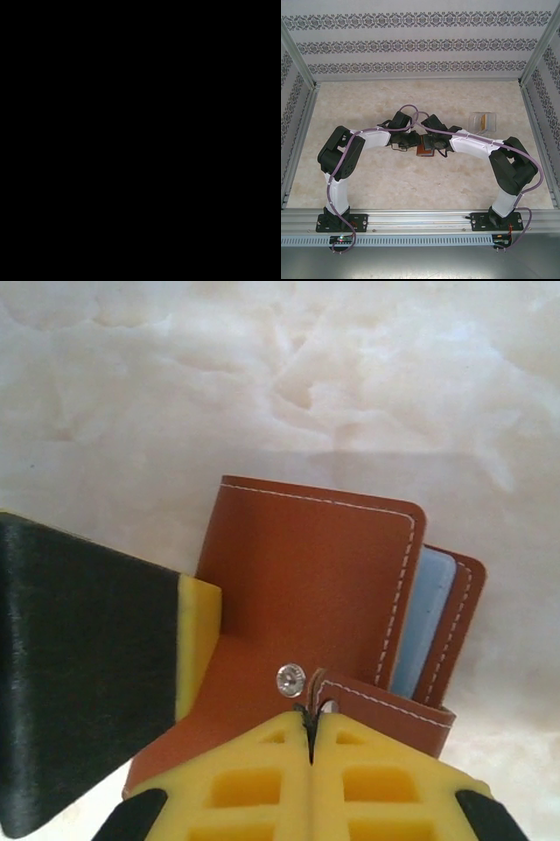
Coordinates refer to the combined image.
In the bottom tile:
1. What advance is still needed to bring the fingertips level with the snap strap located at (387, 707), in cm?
~1.9 cm.
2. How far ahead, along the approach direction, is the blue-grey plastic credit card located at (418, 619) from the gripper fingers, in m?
~0.039 m.
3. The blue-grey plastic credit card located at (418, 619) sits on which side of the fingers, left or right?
Right.
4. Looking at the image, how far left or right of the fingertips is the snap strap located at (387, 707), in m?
0.018 m right.
